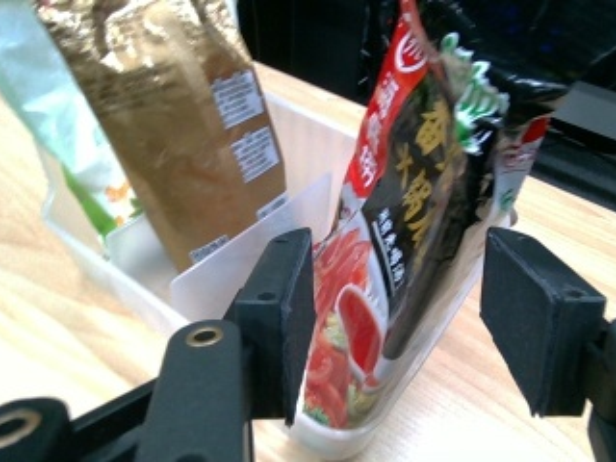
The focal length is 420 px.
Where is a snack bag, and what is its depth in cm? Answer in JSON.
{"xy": [154, 52], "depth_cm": 19.8}
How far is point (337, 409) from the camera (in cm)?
17.3
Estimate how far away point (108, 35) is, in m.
0.188
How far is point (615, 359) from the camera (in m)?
0.063
